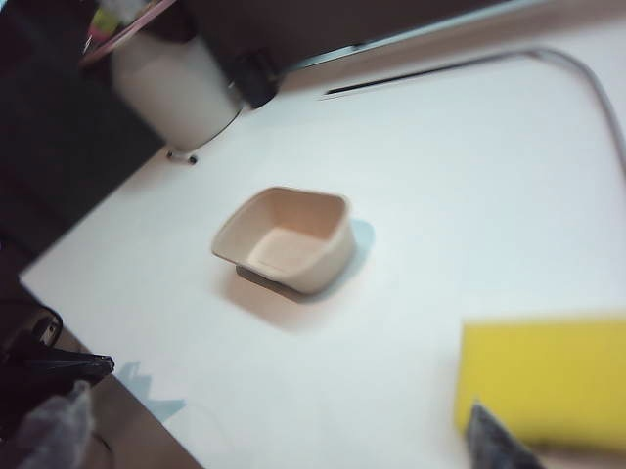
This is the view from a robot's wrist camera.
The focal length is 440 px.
Q1. Along the approach axis only, how far from the fingertips to the lunch box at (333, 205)?
[a] 35 centimeters [b] 70 centimeters
A1. [a]

Q2. Say whether the sponge is less than 30 centimeters from the pincer tips.
[a] Yes [b] No
A2. [a]

Q3. Lateral offset direction of the lunch box relative to the TCP: left or right?
[a] left [b] right
A3. [b]

